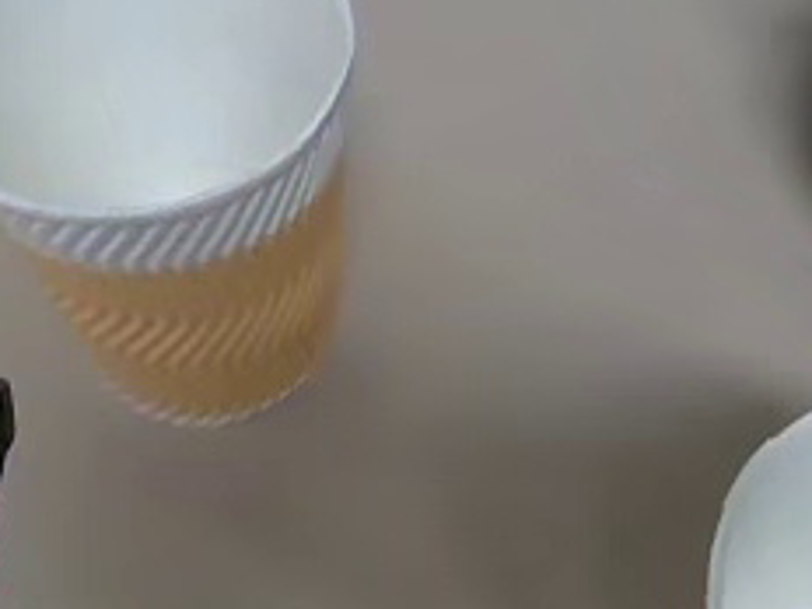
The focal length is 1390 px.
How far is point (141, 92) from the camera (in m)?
0.262
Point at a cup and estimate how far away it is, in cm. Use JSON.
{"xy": [138, 68], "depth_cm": 26.0}
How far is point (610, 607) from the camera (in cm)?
25.8
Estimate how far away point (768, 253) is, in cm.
29.3
